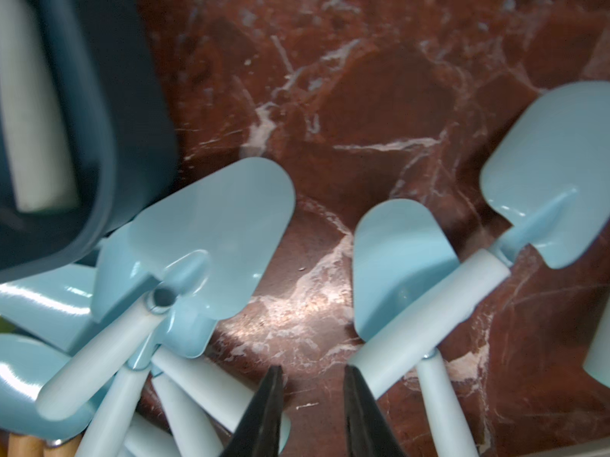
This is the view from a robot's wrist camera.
the camera and the surface at (167, 400) less than 3 inches apart? Format: JSON

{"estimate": false}

In terms of distance from the camera, does the surface at (466, 47) exceed the surface at (524, 400)? Format: JSON

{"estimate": false}

Estimate the distance that separates the surface at (466, 47) and the surface at (167, 400). In inches, please. No need to be exact. Format: JSON

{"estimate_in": 11}

What distance separates the surface at (467, 437) from the camera in inches? No need to be exact. Format: JSON

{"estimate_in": 6}

Give me the depth of the surface at (576, 267). In inches, please. No need to be exact. Format: JSON

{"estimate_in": 6}

Judging by depth only, is the surface at (317, 338) nearer to the viewer than the surface at (214, 193)? Format: JSON

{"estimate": false}

